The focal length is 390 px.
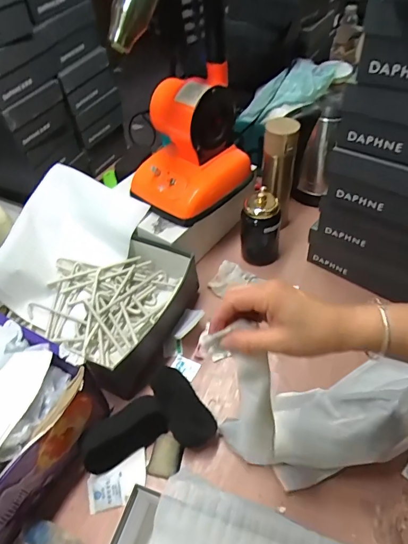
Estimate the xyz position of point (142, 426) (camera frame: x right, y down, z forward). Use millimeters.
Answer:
(-89, 222, 565)

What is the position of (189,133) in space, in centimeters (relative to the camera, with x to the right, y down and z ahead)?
(-2.5, -24.9, 70.2)

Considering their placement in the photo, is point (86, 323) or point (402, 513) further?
point (86, 323)

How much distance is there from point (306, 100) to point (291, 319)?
0.731m

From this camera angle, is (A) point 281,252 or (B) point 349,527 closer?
(B) point 349,527

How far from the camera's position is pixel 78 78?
3.029 feet

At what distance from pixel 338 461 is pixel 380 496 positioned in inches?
3.81

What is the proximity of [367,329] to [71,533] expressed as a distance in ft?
1.523

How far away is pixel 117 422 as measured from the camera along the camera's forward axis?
0.552 m

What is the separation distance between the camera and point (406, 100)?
470mm

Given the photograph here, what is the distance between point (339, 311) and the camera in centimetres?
35.3

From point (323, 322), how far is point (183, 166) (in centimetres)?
48.8

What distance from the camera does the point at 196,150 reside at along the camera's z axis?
2.342ft

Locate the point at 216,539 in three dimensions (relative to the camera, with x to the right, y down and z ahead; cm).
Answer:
(1.4, 31.0, 45.4)

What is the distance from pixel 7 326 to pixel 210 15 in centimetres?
58.8

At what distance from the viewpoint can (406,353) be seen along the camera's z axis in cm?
36.1

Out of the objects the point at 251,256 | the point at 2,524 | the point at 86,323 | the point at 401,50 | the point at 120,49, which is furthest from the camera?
the point at 251,256

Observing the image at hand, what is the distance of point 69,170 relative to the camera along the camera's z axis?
0.797 m

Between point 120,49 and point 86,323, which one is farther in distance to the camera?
point 86,323

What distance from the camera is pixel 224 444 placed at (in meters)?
0.584

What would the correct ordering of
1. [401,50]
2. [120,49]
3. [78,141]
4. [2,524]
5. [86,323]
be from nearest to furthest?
[401,50] → [2,524] → [120,49] → [86,323] → [78,141]

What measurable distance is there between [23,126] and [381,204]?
686mm

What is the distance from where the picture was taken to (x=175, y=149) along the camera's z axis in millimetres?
743
